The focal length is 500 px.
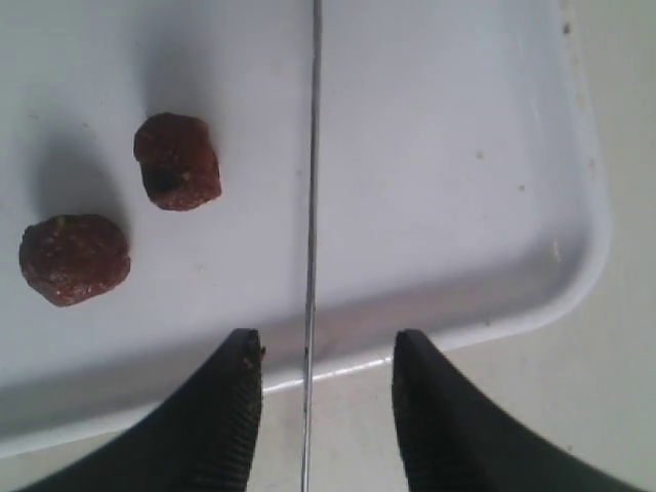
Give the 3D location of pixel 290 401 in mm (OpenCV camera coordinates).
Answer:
(-12, 59, 173)

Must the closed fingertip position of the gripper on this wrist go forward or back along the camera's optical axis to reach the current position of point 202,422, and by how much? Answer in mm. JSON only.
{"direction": "back", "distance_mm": 43}

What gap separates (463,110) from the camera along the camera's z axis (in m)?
0.16

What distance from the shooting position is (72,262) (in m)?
0.14

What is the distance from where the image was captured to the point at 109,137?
0.15 m

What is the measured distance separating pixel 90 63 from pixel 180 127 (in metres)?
0.04

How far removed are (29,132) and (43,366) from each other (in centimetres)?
7.5

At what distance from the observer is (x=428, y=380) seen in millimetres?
92

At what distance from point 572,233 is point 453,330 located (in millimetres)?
49

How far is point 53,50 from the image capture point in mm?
150

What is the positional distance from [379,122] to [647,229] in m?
0.10

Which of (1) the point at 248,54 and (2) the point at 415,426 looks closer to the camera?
(2) the point at 415,426

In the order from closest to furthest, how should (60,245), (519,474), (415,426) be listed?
(519,474)
(415,426)
(60,245)

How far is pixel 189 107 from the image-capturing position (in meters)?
0.15

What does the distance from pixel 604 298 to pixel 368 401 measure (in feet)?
0.28

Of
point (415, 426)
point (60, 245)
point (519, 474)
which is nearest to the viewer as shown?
point (519, 474)

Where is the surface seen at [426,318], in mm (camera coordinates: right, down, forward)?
(33, 30, 167)

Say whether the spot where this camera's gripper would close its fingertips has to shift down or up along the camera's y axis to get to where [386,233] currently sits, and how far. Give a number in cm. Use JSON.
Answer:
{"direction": "up", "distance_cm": 3.0}

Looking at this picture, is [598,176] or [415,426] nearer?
[415,426]

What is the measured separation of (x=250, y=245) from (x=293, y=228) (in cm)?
1.5

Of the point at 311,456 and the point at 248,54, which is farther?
the point at 311,456

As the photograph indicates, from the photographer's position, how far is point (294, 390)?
6.78 inches

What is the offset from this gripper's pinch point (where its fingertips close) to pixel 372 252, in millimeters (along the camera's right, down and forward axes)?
(15, -24, 43)

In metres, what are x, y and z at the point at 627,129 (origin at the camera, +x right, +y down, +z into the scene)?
(0.096, -0.031, 0.162)

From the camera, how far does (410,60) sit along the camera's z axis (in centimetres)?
15.4

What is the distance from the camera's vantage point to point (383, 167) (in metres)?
0.16

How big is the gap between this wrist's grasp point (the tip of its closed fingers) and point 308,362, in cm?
5.1
